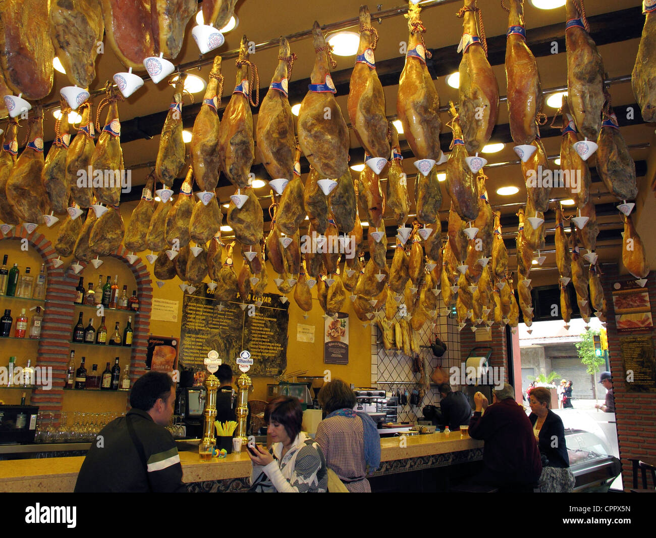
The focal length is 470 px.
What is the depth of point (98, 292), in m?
6.11
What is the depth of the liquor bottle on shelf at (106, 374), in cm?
591.4
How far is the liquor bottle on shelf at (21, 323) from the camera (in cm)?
526.6
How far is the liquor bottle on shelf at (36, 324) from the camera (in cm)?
539.1
